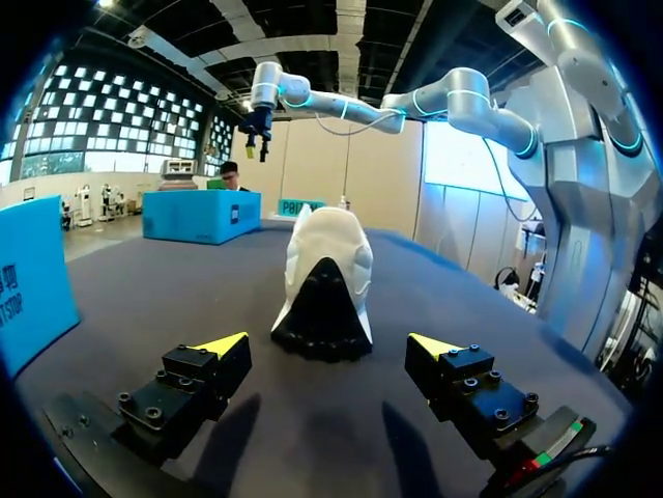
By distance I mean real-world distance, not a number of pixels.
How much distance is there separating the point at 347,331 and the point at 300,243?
8.1 centimetres

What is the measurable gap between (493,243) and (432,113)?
2.32 meters

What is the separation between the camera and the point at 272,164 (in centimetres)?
247.1

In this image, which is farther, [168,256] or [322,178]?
[322,178]

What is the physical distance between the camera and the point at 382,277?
1.316 ft

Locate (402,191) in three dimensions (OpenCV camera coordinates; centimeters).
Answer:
(77.1, -66.2, 216.7)

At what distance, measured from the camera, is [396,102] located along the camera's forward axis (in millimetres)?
644

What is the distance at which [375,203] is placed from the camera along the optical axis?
2.27 m

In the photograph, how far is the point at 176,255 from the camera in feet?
1.27

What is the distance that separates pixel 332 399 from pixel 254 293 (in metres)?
0.19

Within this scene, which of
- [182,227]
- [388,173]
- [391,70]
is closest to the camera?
[182,227]

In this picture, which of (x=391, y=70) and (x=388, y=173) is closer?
(x=388, y=173)

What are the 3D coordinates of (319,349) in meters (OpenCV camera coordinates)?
(-0.008, 0.078, 0.167)

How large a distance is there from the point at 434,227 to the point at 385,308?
2.27 m

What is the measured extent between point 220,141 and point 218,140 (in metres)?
0.09

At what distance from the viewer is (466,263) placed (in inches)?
89.36

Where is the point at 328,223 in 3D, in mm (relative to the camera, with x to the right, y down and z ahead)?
(-1, -23, 165)

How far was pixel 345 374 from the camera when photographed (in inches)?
6.13

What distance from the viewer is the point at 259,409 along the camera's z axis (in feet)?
0.36

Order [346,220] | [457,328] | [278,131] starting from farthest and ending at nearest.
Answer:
[278,131]
[457,328]
[346,220]

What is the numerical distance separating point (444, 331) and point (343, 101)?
0.80 m

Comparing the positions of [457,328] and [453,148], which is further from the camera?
[453,148]

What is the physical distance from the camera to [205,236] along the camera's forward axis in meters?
0.50
